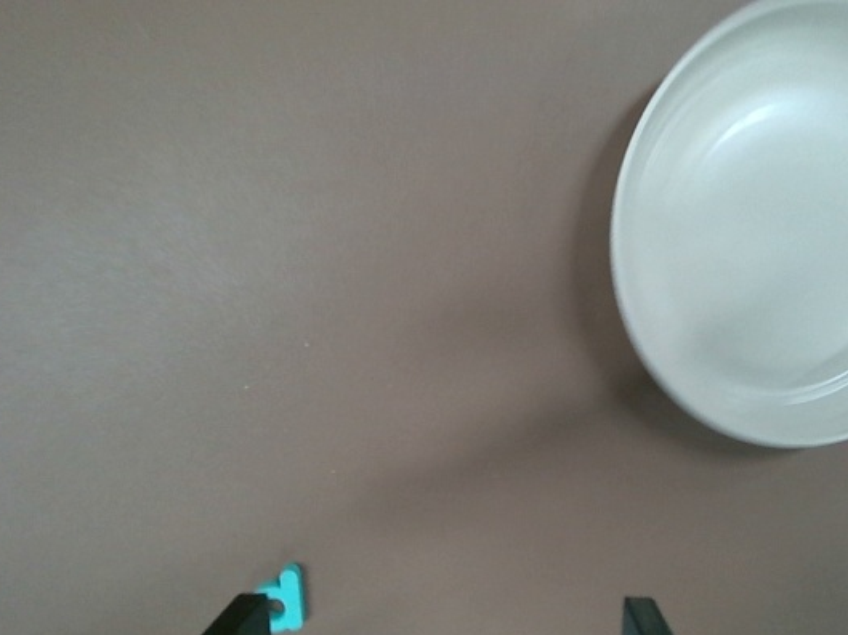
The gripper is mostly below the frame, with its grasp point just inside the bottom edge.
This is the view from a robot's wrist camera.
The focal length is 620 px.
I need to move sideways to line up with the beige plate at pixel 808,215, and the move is 0.161 metres to the right.
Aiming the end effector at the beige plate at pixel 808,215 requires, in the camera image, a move up.
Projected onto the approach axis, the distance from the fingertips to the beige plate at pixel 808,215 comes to 0.142 metres.
